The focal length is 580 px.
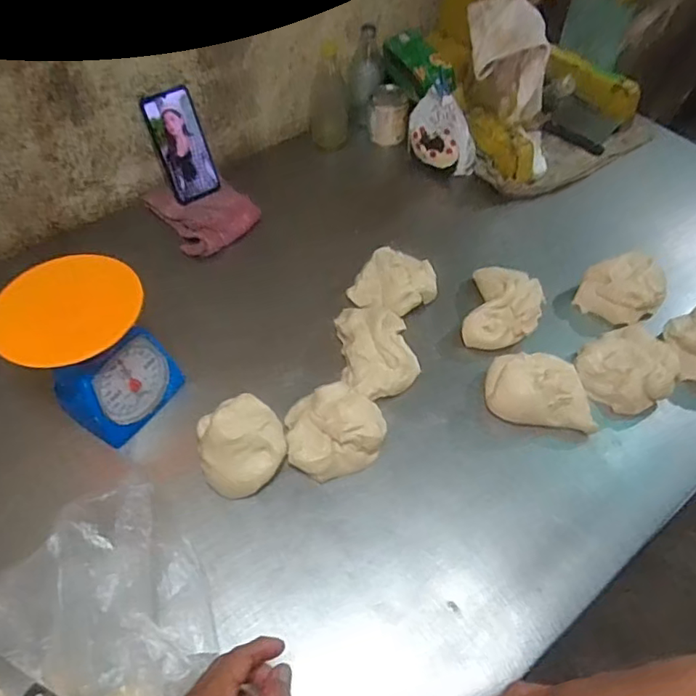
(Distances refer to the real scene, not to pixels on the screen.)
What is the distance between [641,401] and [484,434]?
8.16 inches

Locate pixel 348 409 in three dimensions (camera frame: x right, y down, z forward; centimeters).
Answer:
(0.0, 7.1, 67.2)

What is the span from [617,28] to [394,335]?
1285 mm

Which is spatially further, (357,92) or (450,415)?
(357,92)

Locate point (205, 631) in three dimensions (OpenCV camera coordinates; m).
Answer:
(-0.145, 0.288, 0.585)

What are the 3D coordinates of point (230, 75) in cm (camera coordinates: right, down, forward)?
(-19.5, -45.1, 95.7)

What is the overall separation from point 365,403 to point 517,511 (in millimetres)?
219

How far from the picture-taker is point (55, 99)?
0.805m

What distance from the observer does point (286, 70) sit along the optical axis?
101.3 centimetres

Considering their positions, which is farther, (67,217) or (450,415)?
(67,217)

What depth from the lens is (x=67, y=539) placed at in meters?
0.536

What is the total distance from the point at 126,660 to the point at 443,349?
520 mm

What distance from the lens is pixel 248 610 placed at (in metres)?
0.603

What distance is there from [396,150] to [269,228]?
34.0 cm

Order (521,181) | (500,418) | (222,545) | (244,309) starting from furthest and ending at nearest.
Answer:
(521,181)
(244,309)
(500,418)
(222,545)

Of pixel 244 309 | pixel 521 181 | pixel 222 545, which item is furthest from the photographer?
pixel 521 181

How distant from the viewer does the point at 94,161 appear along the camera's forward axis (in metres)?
0.900

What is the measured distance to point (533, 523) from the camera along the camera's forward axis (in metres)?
0.668

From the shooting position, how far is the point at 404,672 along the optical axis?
576mm

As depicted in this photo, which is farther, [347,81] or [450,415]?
[347,81]

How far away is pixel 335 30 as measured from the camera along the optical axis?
101.5cm

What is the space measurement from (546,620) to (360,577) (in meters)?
0.197

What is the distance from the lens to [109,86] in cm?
83.4
